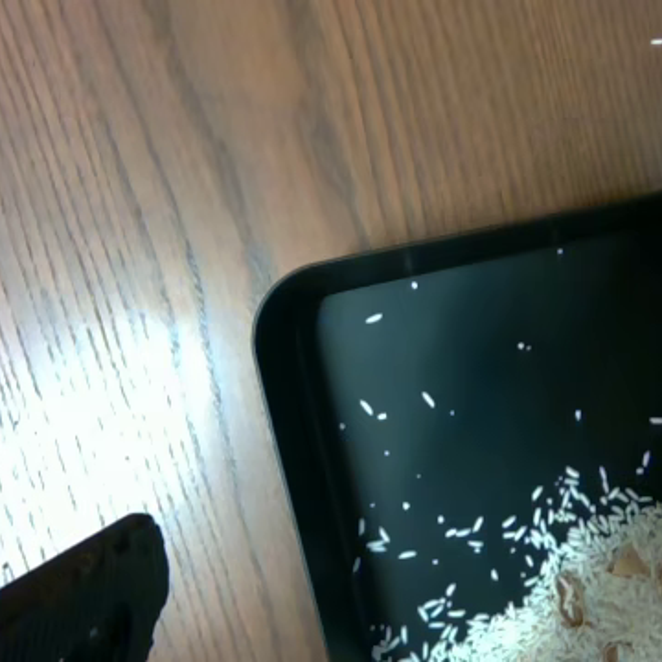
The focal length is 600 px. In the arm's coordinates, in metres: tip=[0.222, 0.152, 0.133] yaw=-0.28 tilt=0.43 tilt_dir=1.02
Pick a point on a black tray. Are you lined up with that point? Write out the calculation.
Black tray: pixel (637, 285)
Going straight down, the gripper lands at: (374, 402)
Error right in the picture: about 0.106 m
Error up in the picture: about 0.047 m
Picture right, in the arm's axes = (cos(yaw), sin(yaw)) = (cos(-0.28), sin(-0.28)) = (0.961, -0.276)
Picture up, in the arm's axes = (-sin(yaw), cos(yaw)) = (0.276, 0.961)
Move = error right * picture right + error up * picture up = 0.106 * (0.961, -0.276) + 0.047 * (0.276, 0.961) = (0.115, 0.016) m
New position = tip + move = (0.222, 0.152) + (0.115, 0.016) = (0.337, 0.168) m
Length of the move = sqrt(0.115^2 + 0.016^2) = 0.116 m
Lined up (within 0.02 m)? 0.116 >= 0.02, so no
